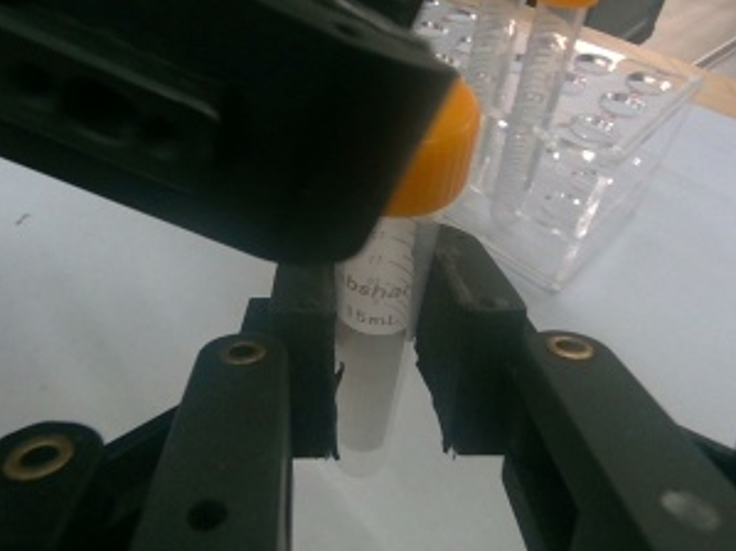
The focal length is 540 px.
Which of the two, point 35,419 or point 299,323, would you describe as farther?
point 35,419

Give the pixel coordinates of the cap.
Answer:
[436,153]

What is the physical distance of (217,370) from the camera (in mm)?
68

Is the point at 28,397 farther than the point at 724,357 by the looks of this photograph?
No

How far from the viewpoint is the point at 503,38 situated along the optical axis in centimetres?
20.1

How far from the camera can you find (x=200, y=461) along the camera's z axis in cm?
5.4

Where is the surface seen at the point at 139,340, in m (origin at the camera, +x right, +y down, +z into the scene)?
(-0.094, 0.027, 0.215)

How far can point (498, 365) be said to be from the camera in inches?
3.17

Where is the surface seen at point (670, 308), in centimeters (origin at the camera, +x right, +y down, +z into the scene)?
(13.1, 1.4, 23.9)

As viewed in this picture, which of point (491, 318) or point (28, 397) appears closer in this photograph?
point (491, 318)

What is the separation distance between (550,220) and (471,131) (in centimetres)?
17.4

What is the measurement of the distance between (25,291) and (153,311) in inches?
2.40

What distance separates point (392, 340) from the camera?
95 millimetres

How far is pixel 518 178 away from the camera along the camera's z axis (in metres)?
0.228

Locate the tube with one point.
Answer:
(375, 350)

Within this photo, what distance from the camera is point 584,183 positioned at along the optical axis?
20.3 cm

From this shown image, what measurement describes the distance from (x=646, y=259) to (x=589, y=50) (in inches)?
3.95

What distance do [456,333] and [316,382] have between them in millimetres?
22

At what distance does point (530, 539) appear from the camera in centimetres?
7.4
